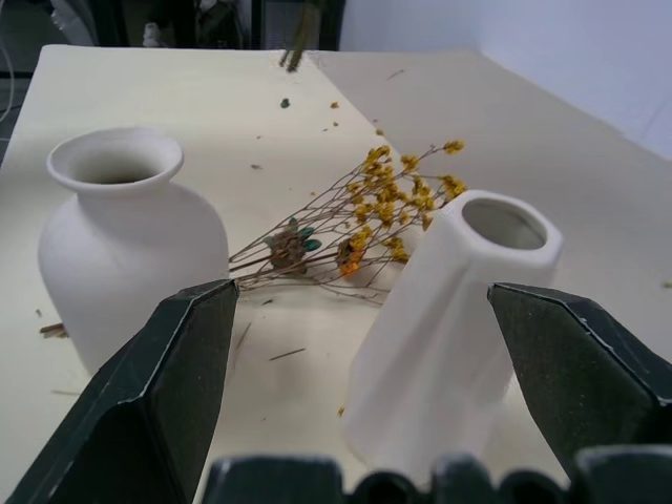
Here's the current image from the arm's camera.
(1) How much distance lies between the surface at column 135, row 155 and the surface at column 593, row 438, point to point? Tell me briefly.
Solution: Straight line: 0.18 m.
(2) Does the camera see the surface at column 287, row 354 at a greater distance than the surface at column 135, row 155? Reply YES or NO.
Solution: YES
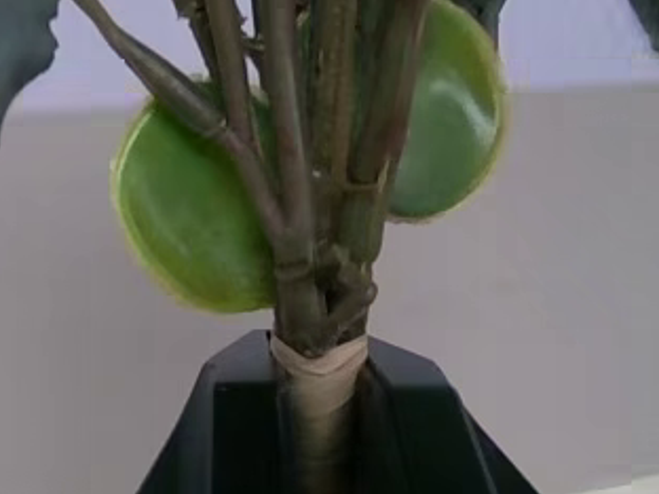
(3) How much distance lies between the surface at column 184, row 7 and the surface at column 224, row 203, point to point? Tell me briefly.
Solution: Straight line: 0.02 m.
